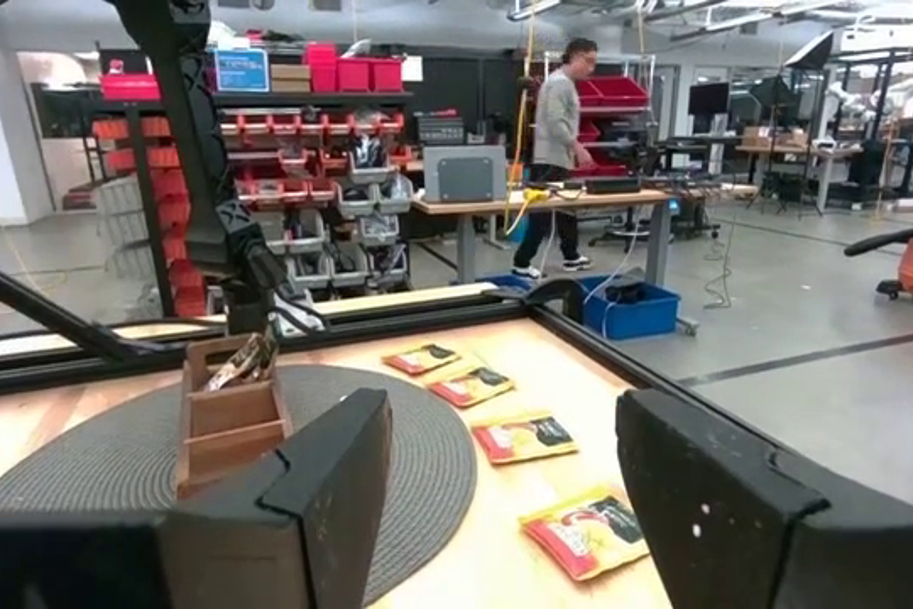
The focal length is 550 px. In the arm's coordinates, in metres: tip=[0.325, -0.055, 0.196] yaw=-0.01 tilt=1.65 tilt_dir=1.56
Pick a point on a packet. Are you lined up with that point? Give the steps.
Packet: at (589, 533)
Spot straight below the gripper: below the image
Offset right in the image ~ 0.073 m
Offset up in the image ~ 0.201 m
Image right, in the arm's axes = (cos(yaw), sin(yaw)) = (cos(-0.01), sin(-0.01)) = (1.000, -0.010)
Image up, in the arm's axes = (-sin(yaw), cos(yaw)) = (0.010, 1.000)
Move = offset right * image right + offset up * image up = 0.073 * (1.000, -0.010) + 0.201 * (0.010, 1.000) = (0.075, 0.200) m
Target = tip + move = (0.325, -0.055) + (0.075, 0.200) = (0.400, 0.145) m
Length of the move = sqrt(0.075**2 + 0.200**2) = 0.214 m
Lined up (within 0.02 m)? 0.214 >= 0.02, so no
